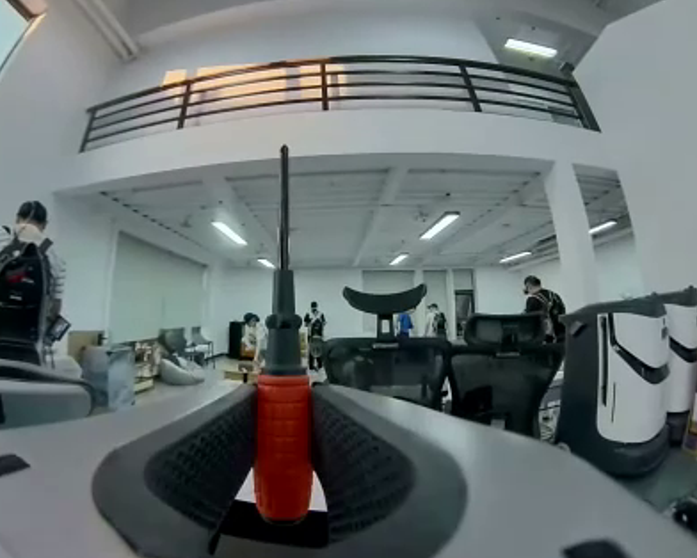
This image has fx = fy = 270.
The camera sees the surface at (157, 127) at a depth of 6.9 ft.
Taking depth into account, the surface at (463, 198) and the surface at (322, 23) are 9.3 ft apart.
Comparing how far the surface at (212, 311) and the surface at (89, 66) are from the camera, the farther is the surface at (212, 311).
The distance from the surface at (528, 167) to the surface at (212, 311) is 21.1 ft.
